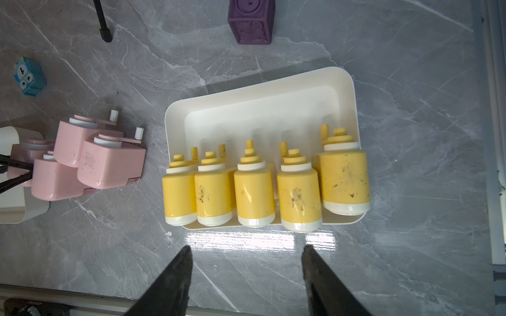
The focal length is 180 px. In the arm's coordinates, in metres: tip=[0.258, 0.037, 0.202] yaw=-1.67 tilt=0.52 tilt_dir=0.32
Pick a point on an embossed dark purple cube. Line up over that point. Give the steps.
Embossed dark purple cube: pixel (250, 13)
Spot straight below the gripper: (270, 201)
Offset right in the picture ~ -0.029 m
Offset up in the picture ~ 0.225 m
Picture right, in the arm's axes = (cos(yaw), sin(yaw)) = (cos(-1.67), sin(-1.67)) = (-0.099, -0.995)
Picture up, in the arm's axes = (-sin(yaw), cos(yaw)) = (0.995, -0.099)
Move = offset right * picture right + offset up * picture up = -0.029 * (-0.099, -0.995) + 0.225 * (0.995, -0.099) = (0.227, 0.007) m
Target = tip + move = (0.258, 0.037) + (0.227, 0.007) = (0.485, 0.044) m
Distance to move = sqrt(0.227**2 + 0.007**2) = 0.227 m
Lined up already (within 0.02 m)? 0.227 >= 0.02, so no
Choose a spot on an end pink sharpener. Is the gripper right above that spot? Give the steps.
End pink sharpener: pixel (111, 165)
Spot straight below the gripper: (270, 201)
Offset right in the picture ~ -0.242 m
Offset up in the picture ~ 0.035 m
Picture right, in the arm's axes = (cos(yaw), sin(yaw)) = (cos(-1.67), sin(-1.67)) = (-0.099, -0.995)
Picture up, in the arm's axes = (-sin(yaw), cos(yaw)) = (0.995, -0.099)
Move = offset right * picture right + offset up * picture up = -0.242 * (-0.099, -0.995) + 0.035 * (0.995, -0.099) = (0.059, 0.237) m
Target = tip + move = (0.258, 0.037) + (0.059, 0.237) = (0.317, 0.274) m
Distance to move = sqrt(0.059**2 + 0.237**2) = 0.244 m
Lined up (within 0.02 m)? 0.244 >= 0.02, so no
